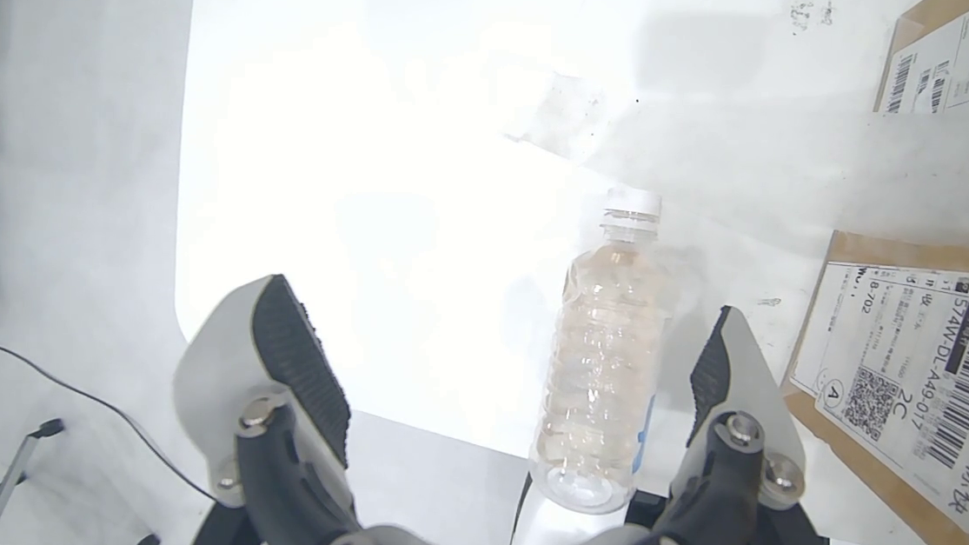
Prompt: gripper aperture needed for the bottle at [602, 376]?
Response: 0.058 m

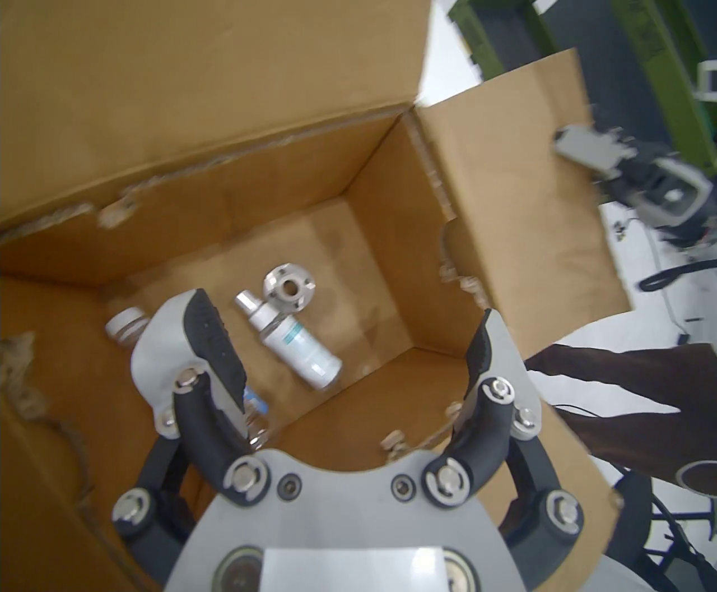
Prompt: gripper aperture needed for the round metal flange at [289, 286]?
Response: 0.053 m

